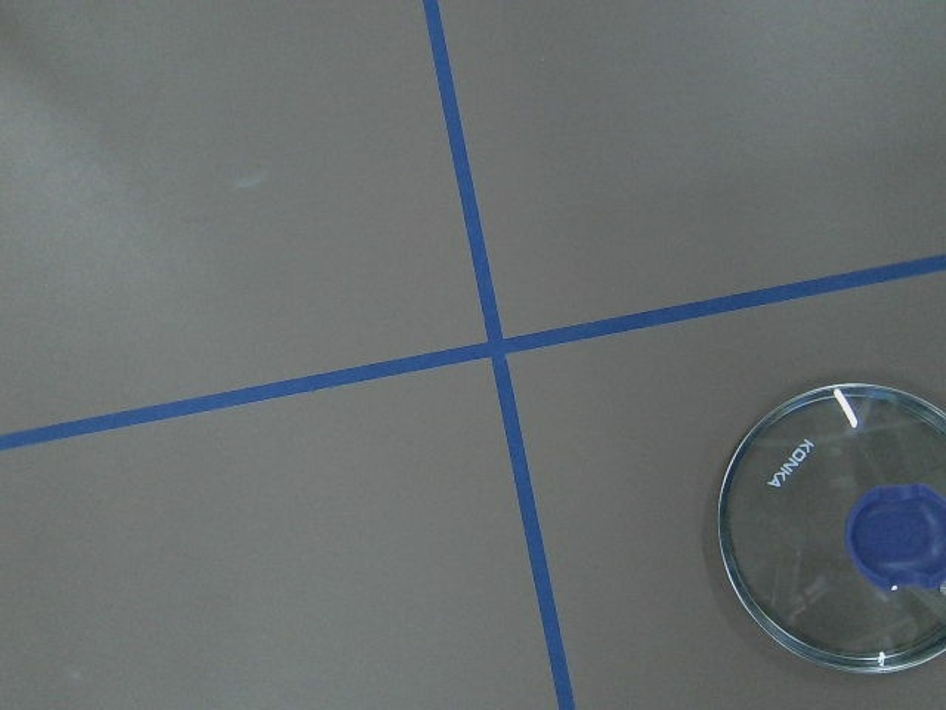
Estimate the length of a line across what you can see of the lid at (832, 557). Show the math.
Real size ≈ 17.2 cm
Endpoints: (832, 386), (832, 666)
Size in pixels = 666 - 386 = 280 px
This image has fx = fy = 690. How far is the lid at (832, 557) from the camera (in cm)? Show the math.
Distance = focal length * real size / size in pixels = 690 * 17.2 / 280 = 42.4 cm
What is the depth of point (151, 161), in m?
0.478
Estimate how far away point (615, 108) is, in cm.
46.5
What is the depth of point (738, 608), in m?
0.432
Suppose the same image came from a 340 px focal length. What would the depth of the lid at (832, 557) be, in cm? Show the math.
Distance = focal length * real size / size in pixels = 340 * 17.2 / 280 = 20.9 cm
